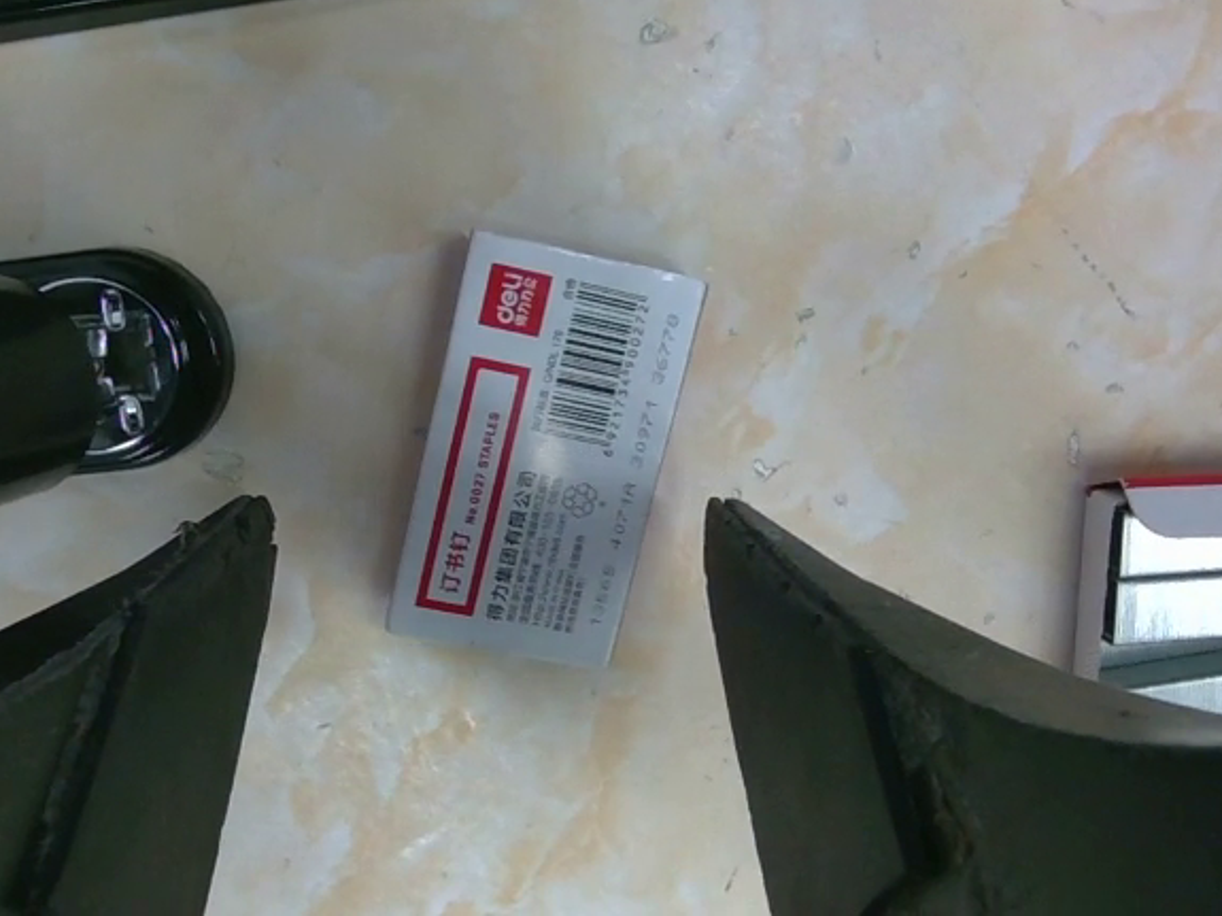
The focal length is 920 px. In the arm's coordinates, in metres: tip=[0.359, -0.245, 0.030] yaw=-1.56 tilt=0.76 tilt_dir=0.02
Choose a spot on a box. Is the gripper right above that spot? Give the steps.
Box: at (574, 326)
Spot straight below the gripper: (486, 521)
Offset right in the image ≈ 0.014 m
Offset up in the image ≈ 0.033 m
Image right, in the arm's axes = (cos(yaw), sin(yaw)) = (cos(-1.56), sin(-1.56)) = (0.011, -1.000)
Image up, in the arm's axes = (-sin(yaw), cos(yaw)) = (1.000, 0.011)
Move = offset right · image right + offset up · image up = 0.014 · (0.011, -1.000) + 0.033 · (1.000, 0.011) = (0.033, -0.014) m
New position = tip + move = (0.359, -0.245) + (0.033, -0.014) = (0.392, -0.259) m
Length of the move = √(0.033² + (-0.014)²) = 0.036 m
Lined up (within 0.02 m)? 0.036 ≥ 0.02, so no
